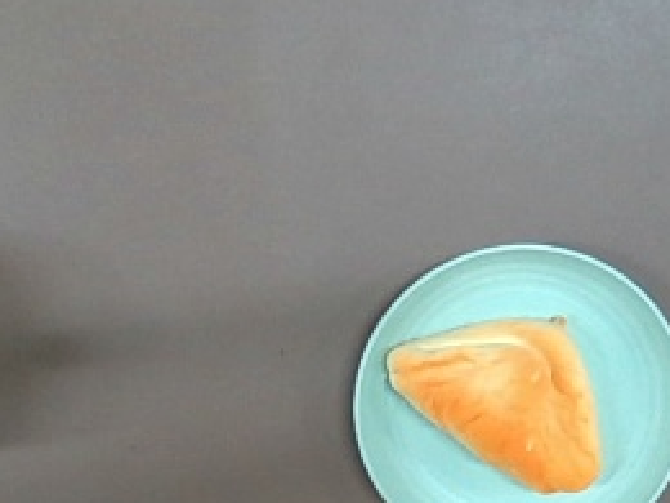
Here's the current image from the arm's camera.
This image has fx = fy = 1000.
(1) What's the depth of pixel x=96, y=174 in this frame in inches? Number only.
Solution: 24.4
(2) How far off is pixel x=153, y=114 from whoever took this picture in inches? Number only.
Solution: 24.1
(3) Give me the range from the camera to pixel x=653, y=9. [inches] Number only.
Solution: 22.6
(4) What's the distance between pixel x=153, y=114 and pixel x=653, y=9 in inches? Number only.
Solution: 11.7
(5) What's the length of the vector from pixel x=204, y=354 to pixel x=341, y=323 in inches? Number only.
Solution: 3.5
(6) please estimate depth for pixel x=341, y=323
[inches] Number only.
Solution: 24.1
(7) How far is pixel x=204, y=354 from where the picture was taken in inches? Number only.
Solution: 24.5
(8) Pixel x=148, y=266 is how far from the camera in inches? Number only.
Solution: 24.5
